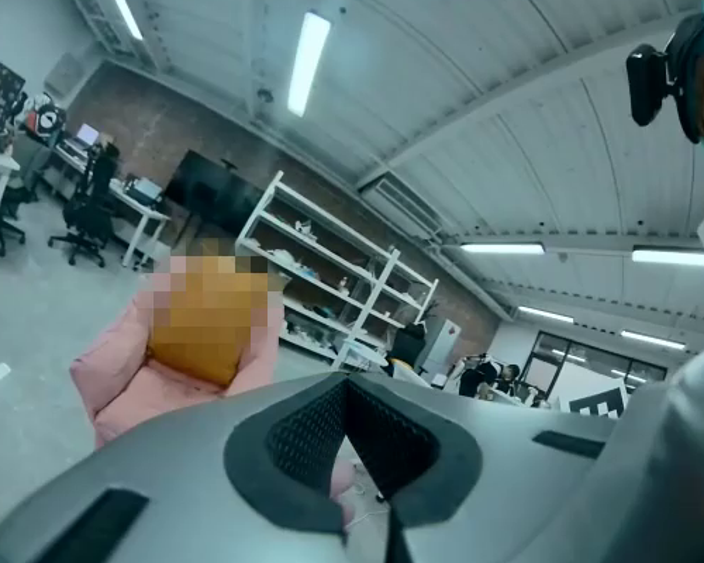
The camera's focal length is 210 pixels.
I'd like the distance from the camera to the point at (151, 266). (Unit: metres)
2.23m
Between the point at (204, 324) and the point at (463, 96), how much farther out is the latter (metres)?
0.53m
Give an estimate of the distance between the point at (463, 96) and the point at (262, 254). (Unit: metres)
2.65m
